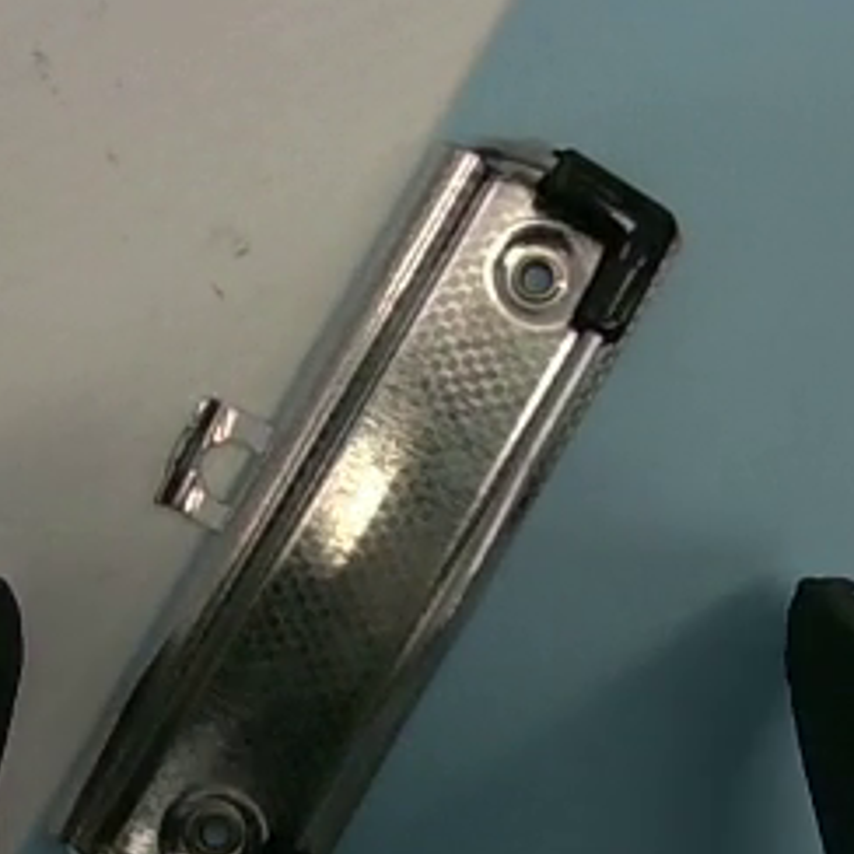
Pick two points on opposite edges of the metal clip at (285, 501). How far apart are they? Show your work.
Physical size ≈ 3.7 cm
Edges: (179, 440), (467, 606)
Size in the image = √((467 − 179)² + (606 − 440)²) = 332 px
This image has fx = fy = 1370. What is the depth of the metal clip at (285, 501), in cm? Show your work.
Depth = focal length × physical size / size in the image = 1370 × 3.7 / 332 = 15.3 cm
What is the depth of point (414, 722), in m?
0.15
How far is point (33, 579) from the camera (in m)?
0.15
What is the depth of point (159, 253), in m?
0.15
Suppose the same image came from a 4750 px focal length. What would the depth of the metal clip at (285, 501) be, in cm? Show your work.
Depth = focal length × physical size / size in the image = 4750 × 3.7 / 332 = 52.9 cm
